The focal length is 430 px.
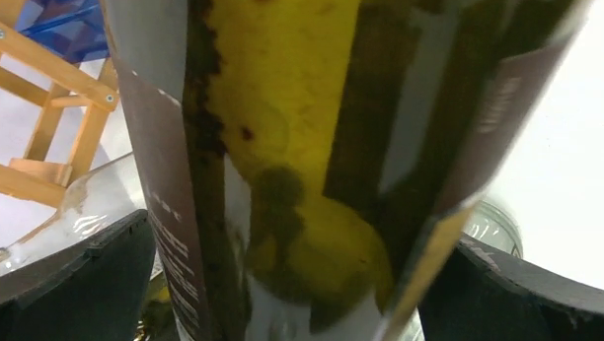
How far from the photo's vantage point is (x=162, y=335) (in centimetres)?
31.4

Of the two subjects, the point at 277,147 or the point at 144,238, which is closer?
the point at 277,147

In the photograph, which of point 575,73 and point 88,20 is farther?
point 88,20

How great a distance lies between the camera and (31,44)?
34.4 centimetres

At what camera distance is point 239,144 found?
0.207 feet

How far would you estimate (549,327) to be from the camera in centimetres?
7.1

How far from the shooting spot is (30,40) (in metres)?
0.343

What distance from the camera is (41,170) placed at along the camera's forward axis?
37.8 centimetres

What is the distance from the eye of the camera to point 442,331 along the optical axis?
4.51 inches

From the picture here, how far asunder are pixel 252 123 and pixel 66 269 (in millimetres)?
59

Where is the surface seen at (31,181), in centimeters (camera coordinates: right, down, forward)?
(-23.2, 1.0, 35.4)

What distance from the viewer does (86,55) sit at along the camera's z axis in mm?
399

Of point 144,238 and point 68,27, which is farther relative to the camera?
point 68,27

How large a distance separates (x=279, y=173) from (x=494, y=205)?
0.981 ft

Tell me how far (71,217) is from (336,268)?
0.248 meters

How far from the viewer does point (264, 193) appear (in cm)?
6.7

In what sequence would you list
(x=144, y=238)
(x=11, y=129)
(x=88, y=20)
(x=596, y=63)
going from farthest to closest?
(x=11, y=129), (x=88, y=20), (x=596, y=63), (x=144, y=238)

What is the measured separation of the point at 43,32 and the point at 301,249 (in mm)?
394

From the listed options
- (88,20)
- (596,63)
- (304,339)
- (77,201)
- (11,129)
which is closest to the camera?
(304,339)

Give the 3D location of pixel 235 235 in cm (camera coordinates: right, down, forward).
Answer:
(-1.2, 1.1, 7.3)

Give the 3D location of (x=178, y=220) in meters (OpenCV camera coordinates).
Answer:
(-0.023, 0.009, 0.078)

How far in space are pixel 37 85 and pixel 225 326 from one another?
509 mm

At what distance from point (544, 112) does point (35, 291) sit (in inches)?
11.53
